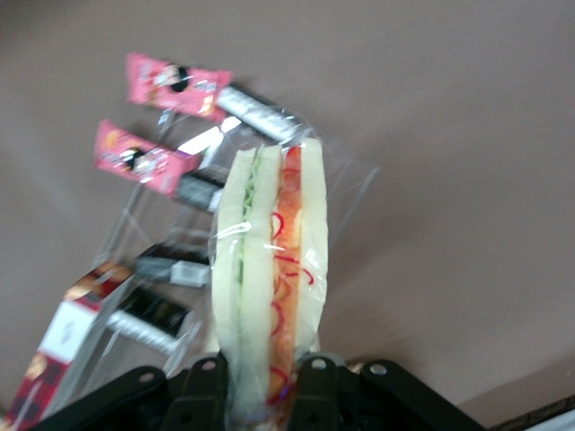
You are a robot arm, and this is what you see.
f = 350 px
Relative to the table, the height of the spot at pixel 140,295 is 4.4in.
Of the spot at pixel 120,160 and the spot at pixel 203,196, the spot at pixel 203,196 is higher.
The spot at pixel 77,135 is 0.0in above the table.
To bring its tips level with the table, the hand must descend 12.9in.
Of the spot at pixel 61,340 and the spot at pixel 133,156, the spot at pixel 61,340 is higher.
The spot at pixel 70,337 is 4.3in above the table.
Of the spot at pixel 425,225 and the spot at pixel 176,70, the spot at pixel 176,70 is higher.
